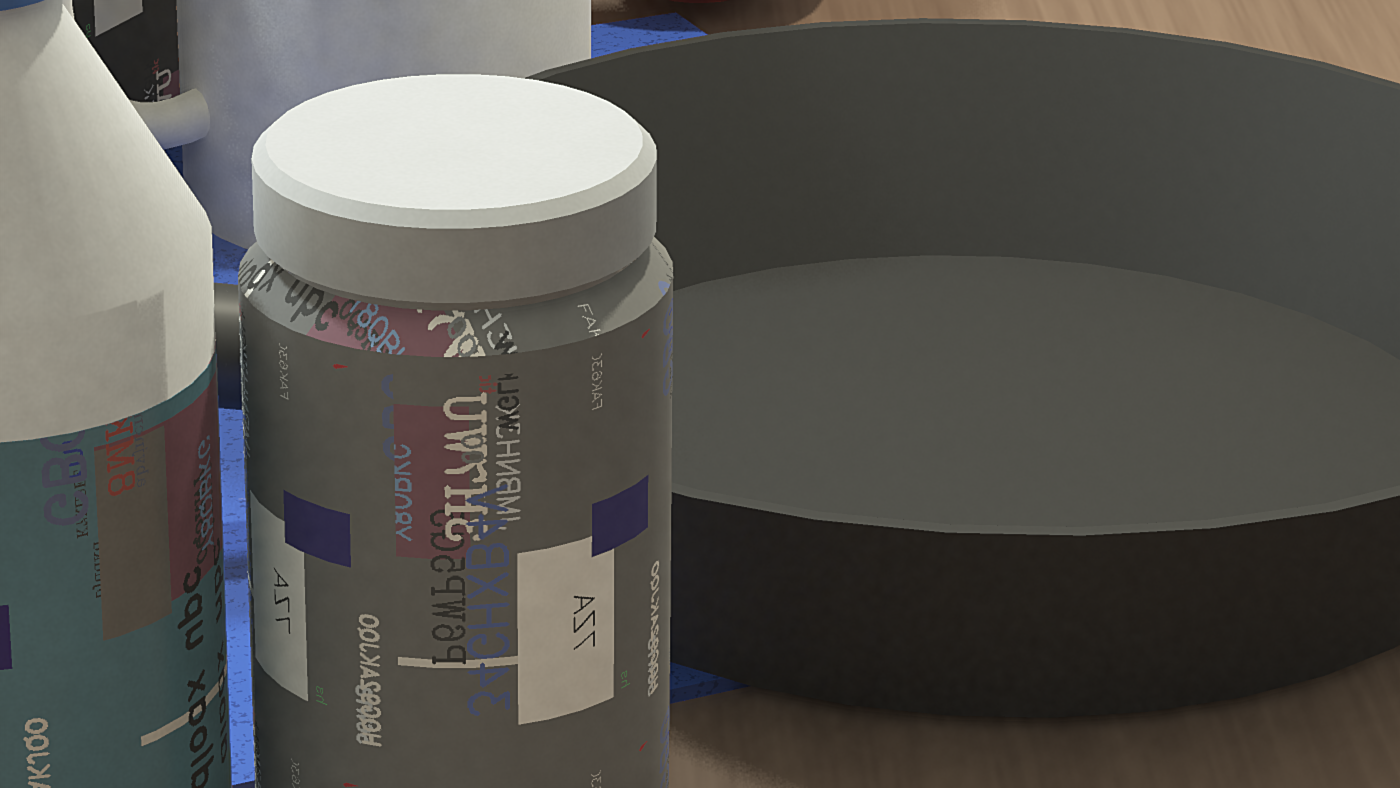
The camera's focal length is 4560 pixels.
Looking at this photo, is the jar at pixel (457, 440) farther from the camera than pixel (819, 611)? True or false? -> false
Looking at this photo, what's the depth of the pan at pixel (1019, 361)? (Unit: mm) Digits only. -> 871
Depth-wise, which is further back, pixel (1065, 208) or pixel (680, 693)? -> pixel (1065, 208)
the depth at pixel (790, 242)? (Unit: mm) Digits only. -> 913
